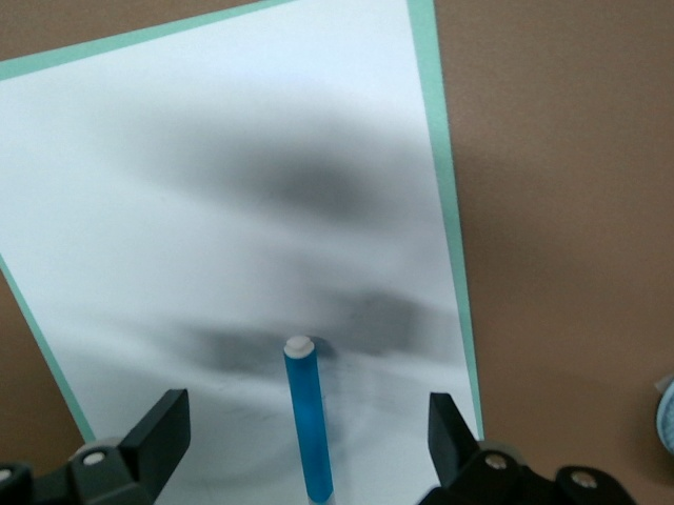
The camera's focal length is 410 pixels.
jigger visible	NO.
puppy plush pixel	Puppy plush not found.
